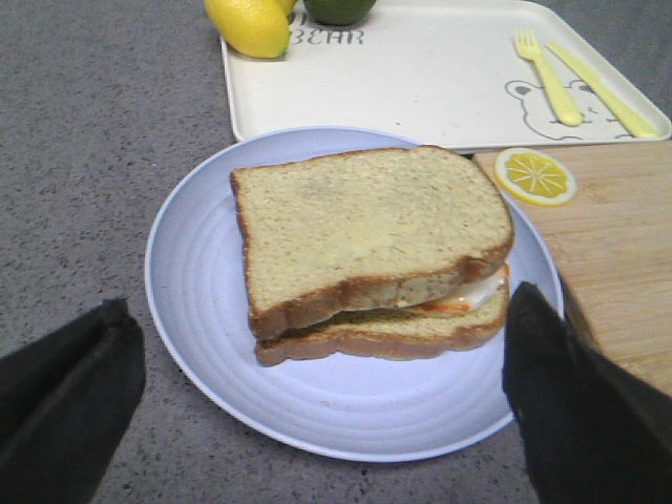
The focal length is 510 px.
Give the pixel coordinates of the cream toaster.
Not in this picture.
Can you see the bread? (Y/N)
Y.
